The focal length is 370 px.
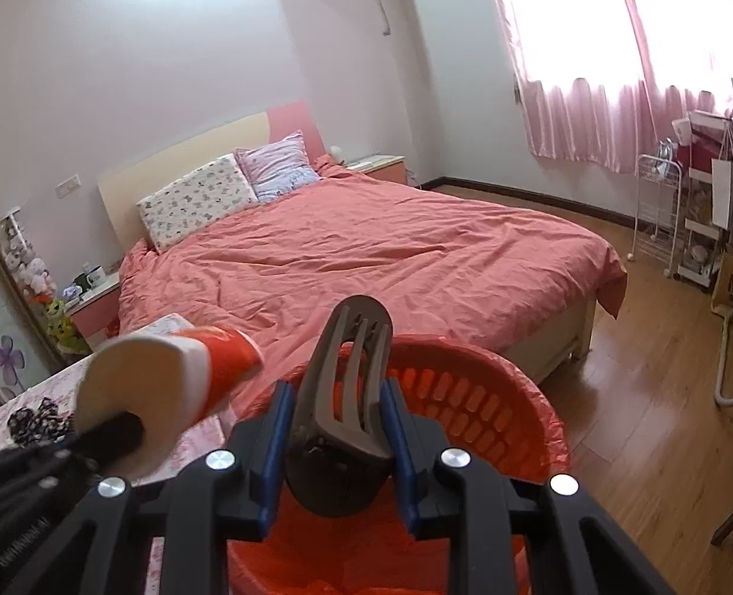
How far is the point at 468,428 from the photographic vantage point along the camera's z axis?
357mm

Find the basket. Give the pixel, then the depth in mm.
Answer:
(460, 391), 345 mm

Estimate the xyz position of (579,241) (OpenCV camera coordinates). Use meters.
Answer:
(0.627, -0.166, 0.932)

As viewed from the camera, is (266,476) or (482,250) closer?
(266,476)

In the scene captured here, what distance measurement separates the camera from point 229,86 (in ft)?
6.597

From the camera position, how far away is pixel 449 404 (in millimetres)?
362

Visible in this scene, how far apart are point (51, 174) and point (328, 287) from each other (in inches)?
81.53

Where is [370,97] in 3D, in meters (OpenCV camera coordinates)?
(0.055, -1.577, 2.577)

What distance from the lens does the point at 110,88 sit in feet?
5.205

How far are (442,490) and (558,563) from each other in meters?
0.031

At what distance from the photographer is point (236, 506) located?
6.2cm

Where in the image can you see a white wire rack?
(662, 212)

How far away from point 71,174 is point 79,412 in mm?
2439

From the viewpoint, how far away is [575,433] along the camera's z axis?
924mm

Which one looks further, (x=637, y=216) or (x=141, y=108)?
(x=141, y=108)

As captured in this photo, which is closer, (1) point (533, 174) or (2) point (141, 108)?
(2) point (141, 108)

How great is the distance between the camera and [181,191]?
6.202ft

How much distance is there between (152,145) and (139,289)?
111.5 cm

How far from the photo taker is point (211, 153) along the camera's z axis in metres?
2.024
